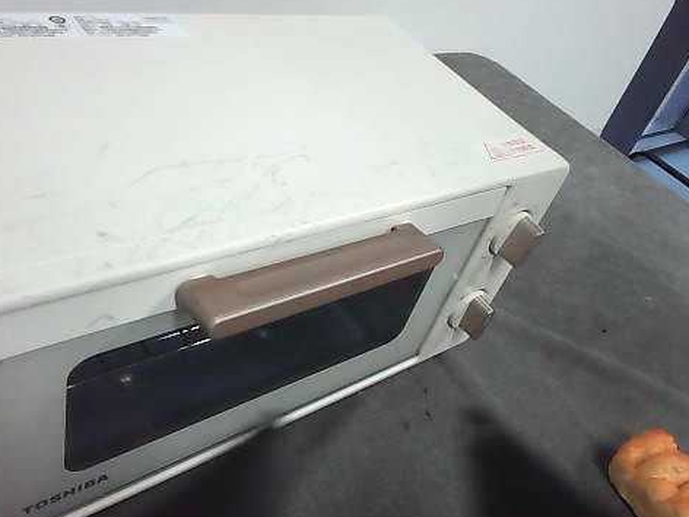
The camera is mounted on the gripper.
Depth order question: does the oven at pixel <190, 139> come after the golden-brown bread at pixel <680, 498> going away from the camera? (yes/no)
no
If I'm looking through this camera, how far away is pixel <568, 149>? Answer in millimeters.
Close to 961 millimetres.
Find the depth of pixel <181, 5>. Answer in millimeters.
The camera is 740 millimetres from pixel <181, 5>.
